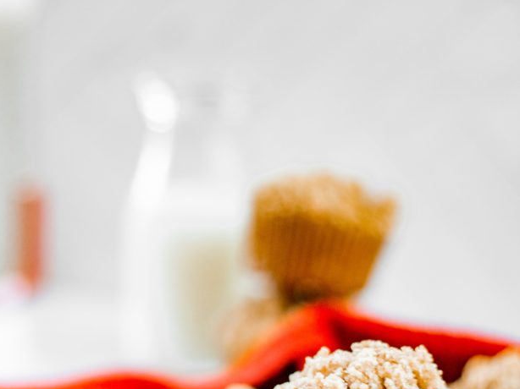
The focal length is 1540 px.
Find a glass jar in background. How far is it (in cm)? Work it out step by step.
Pixel: (183, 225)
Endpoints: (172, 370), (196, 84)
Apparent size = sqrt((196 - 172)^2 + (370 - 84)^2) = 287 px
Physical size ≈ 17.1 cm
Depth = focal length * physical size / apparent size = 1540 * 17.1 / 287 = 91.8 cm
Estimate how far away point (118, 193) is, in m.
1.180
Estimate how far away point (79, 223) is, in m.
1.207
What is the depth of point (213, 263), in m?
0.909
